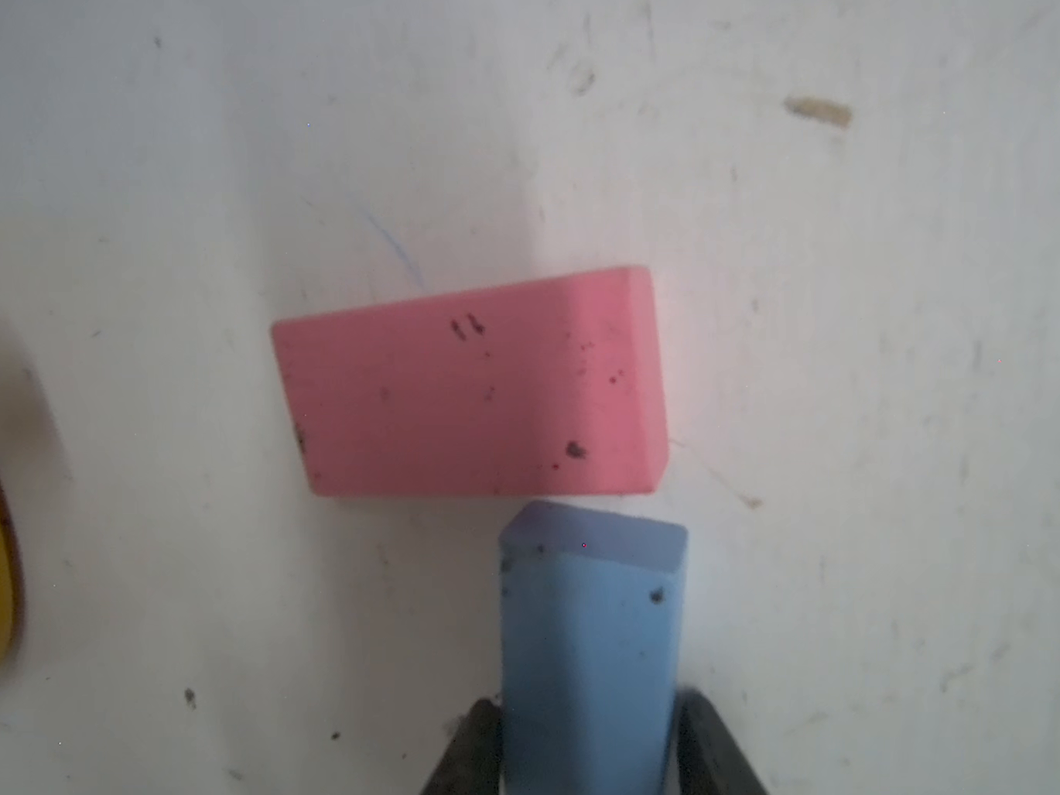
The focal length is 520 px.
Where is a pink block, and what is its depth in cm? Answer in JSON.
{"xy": [497, 389], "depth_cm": 7.3}
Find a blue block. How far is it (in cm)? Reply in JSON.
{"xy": [589, 567], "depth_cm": 7.7}
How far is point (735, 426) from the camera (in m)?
0.08
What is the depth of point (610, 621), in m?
0.08
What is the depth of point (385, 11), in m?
0.08
